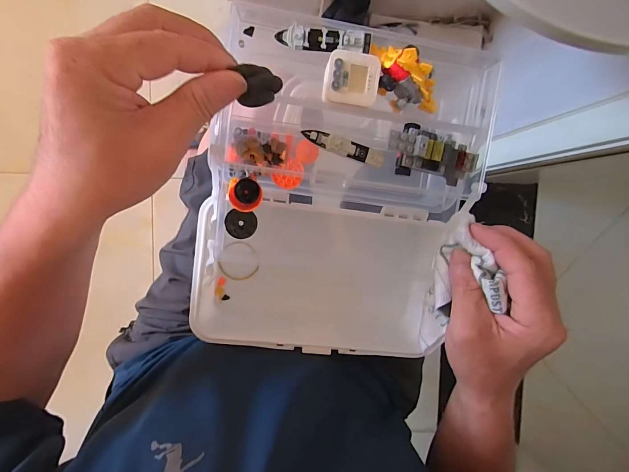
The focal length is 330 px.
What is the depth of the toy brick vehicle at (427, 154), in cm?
28.4
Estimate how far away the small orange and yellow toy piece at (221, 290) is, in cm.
40.7
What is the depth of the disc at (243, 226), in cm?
32.2
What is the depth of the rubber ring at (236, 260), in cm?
40.5
